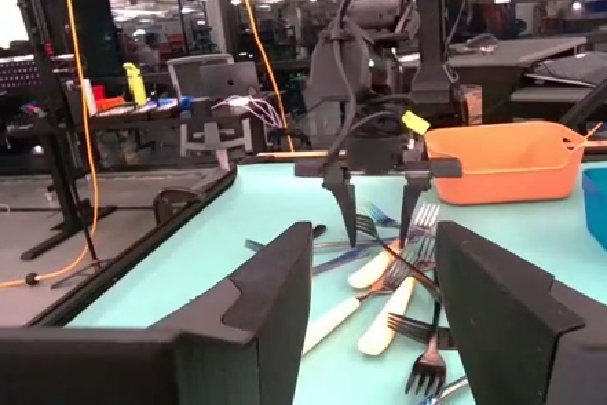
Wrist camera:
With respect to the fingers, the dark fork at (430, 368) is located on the right.
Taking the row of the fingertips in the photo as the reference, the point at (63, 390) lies below it.
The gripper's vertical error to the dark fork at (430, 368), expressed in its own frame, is 20 centimeters down.
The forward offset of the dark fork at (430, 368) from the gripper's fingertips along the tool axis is 16 centimeters.
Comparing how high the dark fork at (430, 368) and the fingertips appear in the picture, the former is lower.
